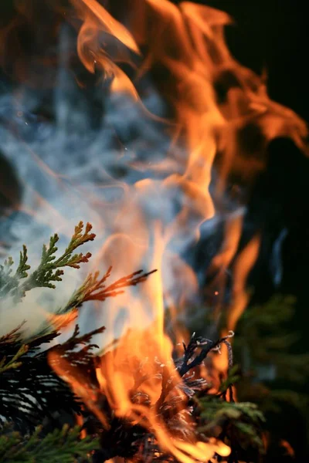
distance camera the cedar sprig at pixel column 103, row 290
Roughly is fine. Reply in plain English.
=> The range from the camera to the cedar sprig at pixel column 103, row 290 is 54 cm.
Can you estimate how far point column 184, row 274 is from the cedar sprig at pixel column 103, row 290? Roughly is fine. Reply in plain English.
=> The direct distance between the cedar sprig at pixel column 103, row 290 and point column 184, row 274 works out to 18 cm.
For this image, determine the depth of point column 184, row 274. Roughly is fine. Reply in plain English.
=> From where the picture was taken, point column 184, row 274 is about 71 cm away.
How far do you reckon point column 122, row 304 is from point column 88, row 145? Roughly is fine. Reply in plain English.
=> Measured in 3D, the distance from point column 122, row 304 to point column 88, row 145 is 17 cm.
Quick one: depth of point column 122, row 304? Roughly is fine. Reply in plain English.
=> The depth of point column 122, row 304 is 67 cm.
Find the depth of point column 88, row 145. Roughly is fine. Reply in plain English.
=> The depth of point column 88, row 145 is 71 cm.
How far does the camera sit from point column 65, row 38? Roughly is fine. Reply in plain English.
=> The z-distance from the camera to point column 65, row 38 is 71 cm.
